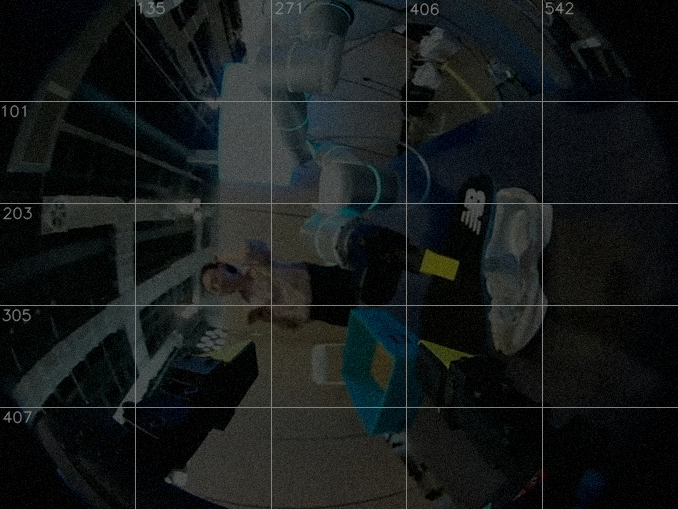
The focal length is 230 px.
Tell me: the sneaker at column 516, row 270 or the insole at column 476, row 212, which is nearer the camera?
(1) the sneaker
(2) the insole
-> 1
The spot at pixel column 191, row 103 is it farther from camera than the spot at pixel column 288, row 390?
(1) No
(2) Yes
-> 2
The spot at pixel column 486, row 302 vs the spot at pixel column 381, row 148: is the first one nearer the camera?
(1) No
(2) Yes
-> 2
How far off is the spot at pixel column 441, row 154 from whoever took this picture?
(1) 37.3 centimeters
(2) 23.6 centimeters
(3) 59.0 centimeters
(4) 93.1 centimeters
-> 3
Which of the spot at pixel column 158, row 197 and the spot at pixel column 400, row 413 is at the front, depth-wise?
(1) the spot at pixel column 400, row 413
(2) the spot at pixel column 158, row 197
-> 1
